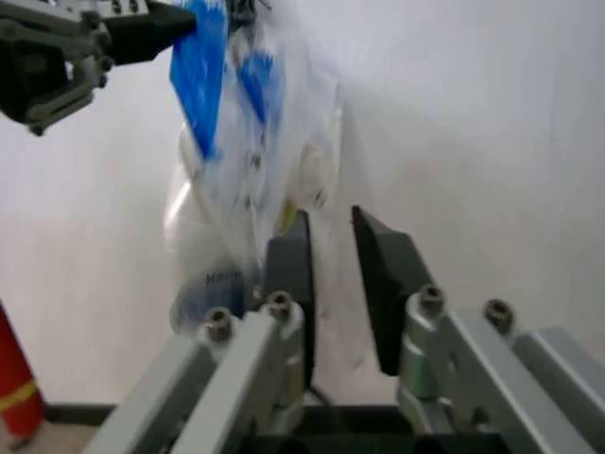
Depth to point (52,232), please. Roughly is fine.

Approximately 65 cm.

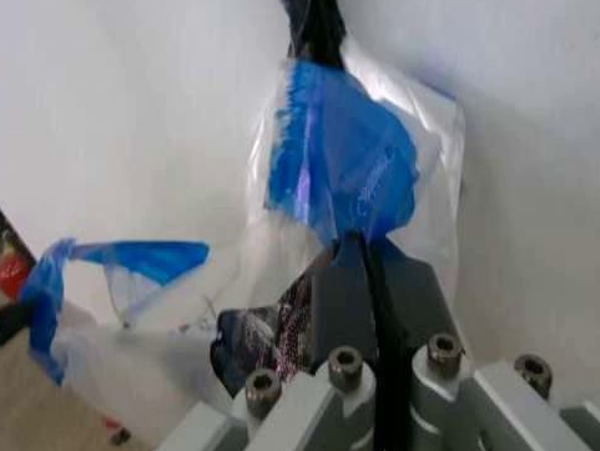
Depth to point (99,214), please. Roughly is fine.

Approximately 73 cm.

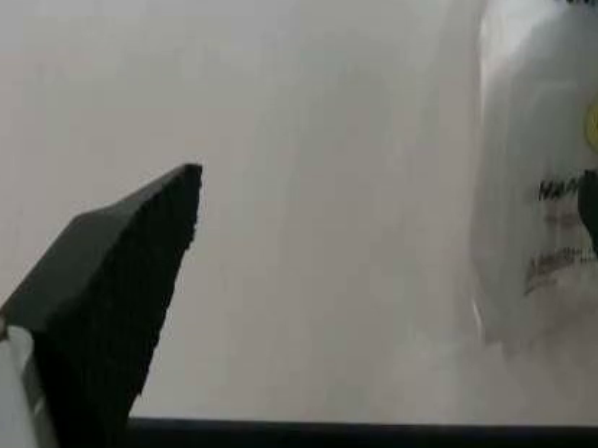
Depth to point (435,372), please. Roughly is fine.

Approximately 55 cm.

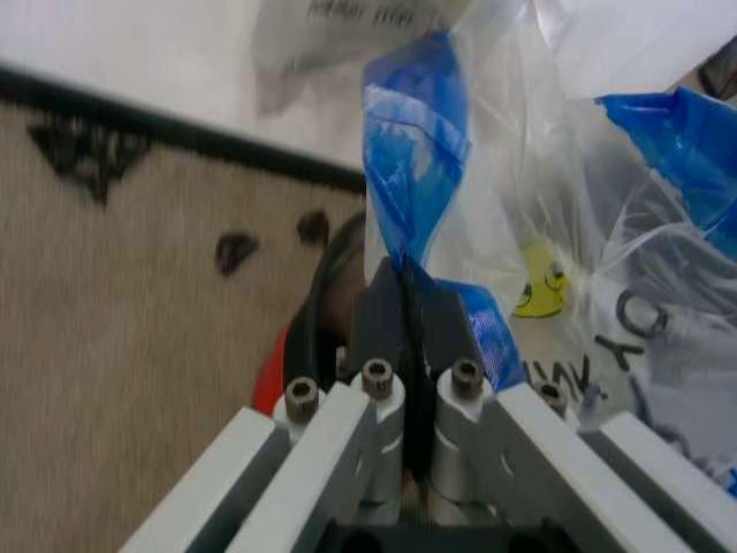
Depth to point (386,181), please. Roughly is fine.

Approximately 14 cm.

